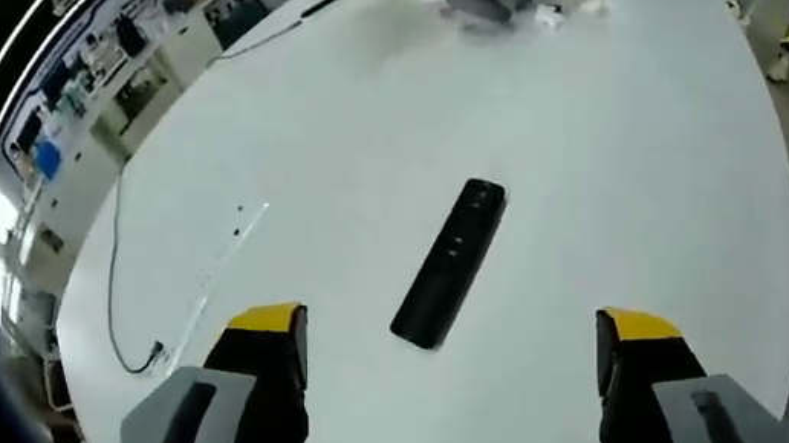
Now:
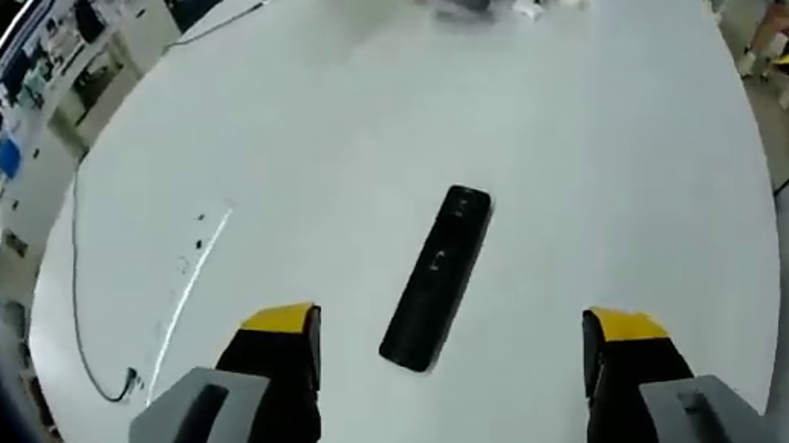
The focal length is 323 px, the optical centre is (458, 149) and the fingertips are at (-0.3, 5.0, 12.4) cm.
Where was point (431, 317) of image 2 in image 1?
[445, 298]
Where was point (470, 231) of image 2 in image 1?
[484, 220]
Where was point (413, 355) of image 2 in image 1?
[425, 332]
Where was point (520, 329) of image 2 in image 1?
[530, 314]
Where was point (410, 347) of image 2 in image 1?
[423, 325]
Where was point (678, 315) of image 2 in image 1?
[691, 311]
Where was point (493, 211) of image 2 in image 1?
[506, 202]
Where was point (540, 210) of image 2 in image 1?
[553, 203]
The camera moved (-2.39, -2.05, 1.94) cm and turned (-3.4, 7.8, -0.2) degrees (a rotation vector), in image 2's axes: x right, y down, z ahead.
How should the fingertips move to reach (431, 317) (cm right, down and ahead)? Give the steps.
Same point in image 1: (445, 298)
Lens distortion: too large to triangulate
Estimated depth ≈ 20.8 cm
Right of the camera ≈ -1.9 cm
Down from the camera ≈ 11.9 cm
Offset = (right, down, depth) − fingertips = (-1.9, 11.9, 20.8) − (-0.3, 5.0, 12.4) = (-1.6, 6.9, 8.4) cm
Between the fingers? no
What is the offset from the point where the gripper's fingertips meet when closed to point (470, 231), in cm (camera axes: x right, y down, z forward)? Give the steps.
Same point in image 1: (484, 220)
Lens distortion: small
With the camera's turn undone = (484, 220) rotated by (3.4, -7.8, 0.2) degrees = (440, 200)
Parallax in y = 200 − 231 = -31 px
Pixels from centre = 200 − 149 = 51 px
Depth = (focal length × move down − pixels from centre × move ahead) ÷ parallax = (323 × (-2.05) − 51 × 1.94) ÷ (-31) = (-662.15 − 98.94) ÷ (-31) = -761.09 ÷ (-31) = 24.6 cm
Right of the camera = (x − centre x) × depth ÷ focal length = (470 − 458) × 24.6 ÷ 323 = 0.9 cm
Down from the camera = (y − centre y) × depth ÷ focal length = (231 − 149) × 24.6 ÷ 323 = 6.2 cm
Offset = (right, down, depth) − fingertips = (0.9, 6.2, 24.6) − (-0.3, 5.0, 12.4) = (1.2, 1.2, 12.2) cm
Between the fingers? no
